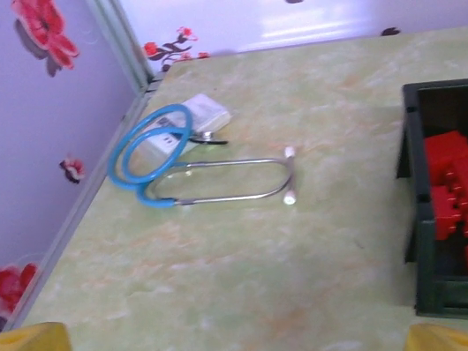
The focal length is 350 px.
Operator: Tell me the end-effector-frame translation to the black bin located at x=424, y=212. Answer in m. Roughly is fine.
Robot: 0.12 metres right; 0.03 metres down; 0.12 metres forward
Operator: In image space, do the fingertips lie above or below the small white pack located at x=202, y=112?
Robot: Below
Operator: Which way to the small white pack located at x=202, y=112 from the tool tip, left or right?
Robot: Left
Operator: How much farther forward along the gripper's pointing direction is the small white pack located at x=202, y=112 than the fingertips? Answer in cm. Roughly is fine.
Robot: 38 centimetres
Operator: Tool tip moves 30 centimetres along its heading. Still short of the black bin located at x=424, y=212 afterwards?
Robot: No
